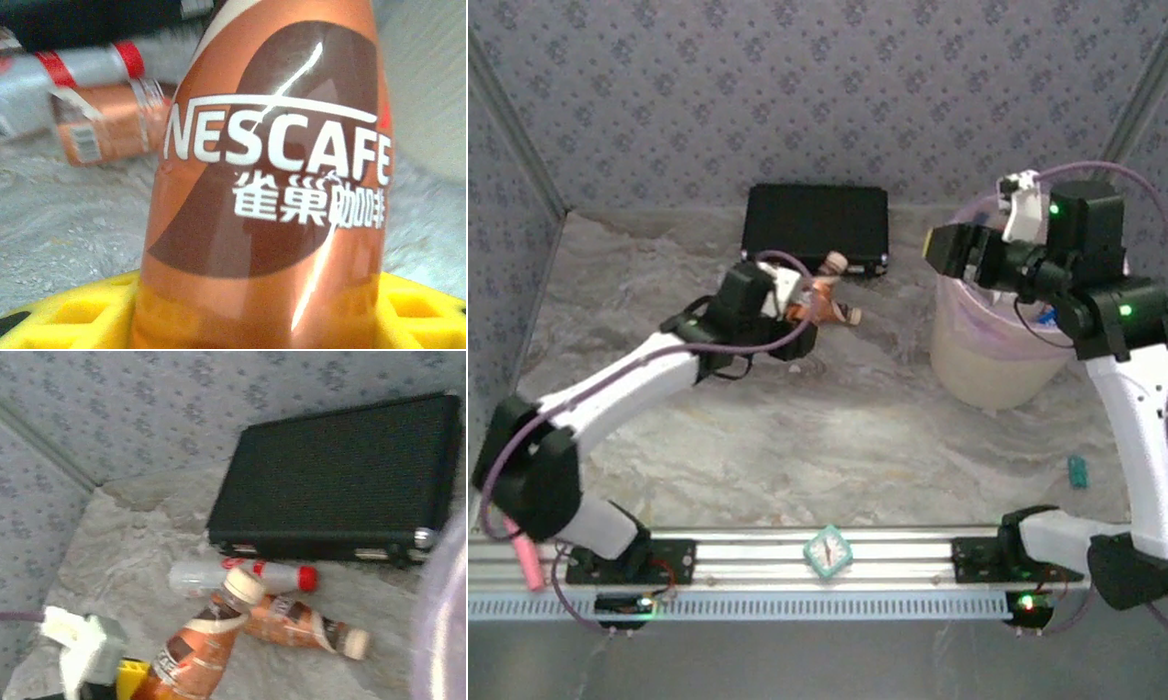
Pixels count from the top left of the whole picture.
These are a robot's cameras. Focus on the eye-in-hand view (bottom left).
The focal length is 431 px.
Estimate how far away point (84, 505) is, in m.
1.01
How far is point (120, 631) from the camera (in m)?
0.33
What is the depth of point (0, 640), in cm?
85.8
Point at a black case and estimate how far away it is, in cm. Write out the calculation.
Location: (334, 473)
Opposite edges: (227, 469), (454, 481)
Apparent span = √((454 − 227)² + (481 − 469)²) = 227 px
Physical span ≈ 29.6 cm
Distance = focal length × physical span ÷ apparent span = 431 × 29.6 ÷ 227 = 56.2 cm
